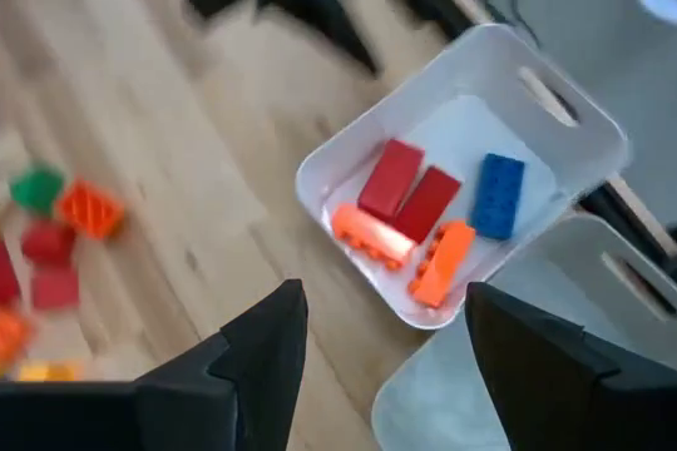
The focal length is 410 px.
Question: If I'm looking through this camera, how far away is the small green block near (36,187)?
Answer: 323mm

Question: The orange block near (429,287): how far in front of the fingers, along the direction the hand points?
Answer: 168mm

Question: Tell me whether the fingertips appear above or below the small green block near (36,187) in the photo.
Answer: below

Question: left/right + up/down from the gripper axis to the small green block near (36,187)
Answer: 262mm to the left; 27mm down

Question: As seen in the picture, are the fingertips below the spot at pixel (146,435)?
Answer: no

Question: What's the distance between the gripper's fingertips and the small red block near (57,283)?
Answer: 319mm

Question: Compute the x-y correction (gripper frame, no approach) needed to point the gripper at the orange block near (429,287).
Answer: 45mm to the right; 89mm down

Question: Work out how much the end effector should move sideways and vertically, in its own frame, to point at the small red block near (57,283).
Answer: 241mm to the left; 96mm down

